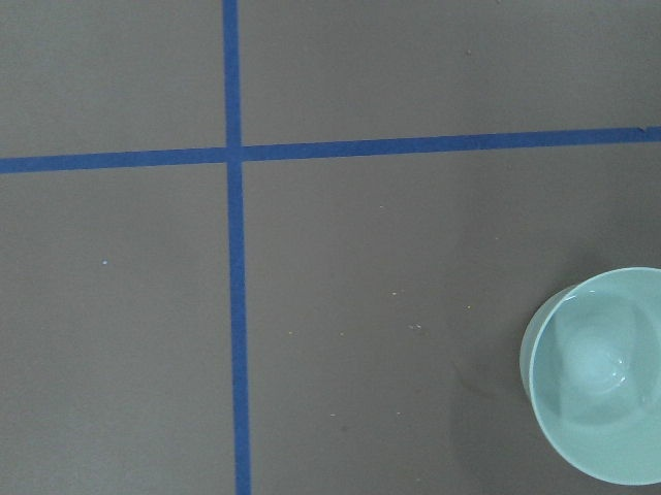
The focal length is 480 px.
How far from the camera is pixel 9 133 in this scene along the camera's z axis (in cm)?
32.1

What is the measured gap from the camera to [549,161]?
1.038 ft

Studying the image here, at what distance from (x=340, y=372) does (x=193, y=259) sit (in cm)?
12.3

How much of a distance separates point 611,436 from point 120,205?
0.350m

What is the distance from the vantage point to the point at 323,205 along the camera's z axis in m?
0.319

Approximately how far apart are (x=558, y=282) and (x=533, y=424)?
0.096 m

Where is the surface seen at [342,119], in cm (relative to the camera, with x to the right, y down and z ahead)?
(0.8, -8.7, 31.9)

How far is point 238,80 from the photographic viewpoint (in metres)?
0.320

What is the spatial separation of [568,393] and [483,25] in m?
0.248

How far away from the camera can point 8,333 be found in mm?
320

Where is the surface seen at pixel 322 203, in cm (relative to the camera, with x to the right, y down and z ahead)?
(-0.5, -3.1, 31.9)

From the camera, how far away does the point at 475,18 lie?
0.318m

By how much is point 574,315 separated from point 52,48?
15.33 inches

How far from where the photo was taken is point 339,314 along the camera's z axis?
31.8 centimetres

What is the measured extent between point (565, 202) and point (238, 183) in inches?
8.55

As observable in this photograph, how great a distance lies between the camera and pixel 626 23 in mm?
316

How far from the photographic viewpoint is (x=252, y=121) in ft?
1.048

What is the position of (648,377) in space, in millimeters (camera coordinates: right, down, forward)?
(205, 83, 308)
